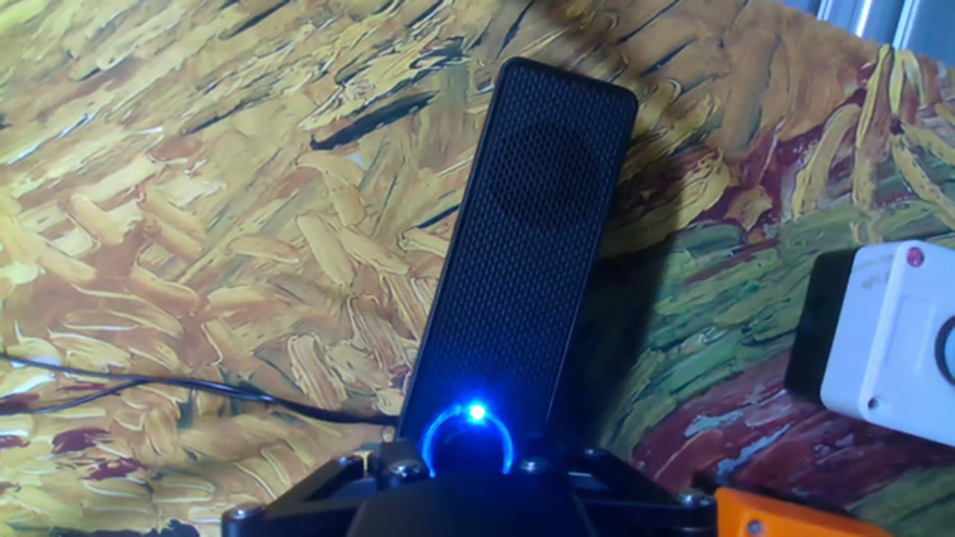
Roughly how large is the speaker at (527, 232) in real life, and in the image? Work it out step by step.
Actual span ~ 14.3 cm
Edge pixels: (475, 419), (573, 73)
Span in pixels = sqrt((573 - 475)**2 + (419 - 73)**2) = 360 px
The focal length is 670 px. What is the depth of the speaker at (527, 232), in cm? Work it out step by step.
Depth = focal length * actual span / span in pixels = 670 * 14.3 / 360 = 26.6 cm
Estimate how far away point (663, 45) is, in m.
0.324
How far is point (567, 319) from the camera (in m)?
0.267
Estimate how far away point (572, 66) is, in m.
0.323
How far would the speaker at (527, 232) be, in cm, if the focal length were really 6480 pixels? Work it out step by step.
Depth = focal length * actual span / span in pixels = 6480 * 14.3 / 360 = 257.4 cm
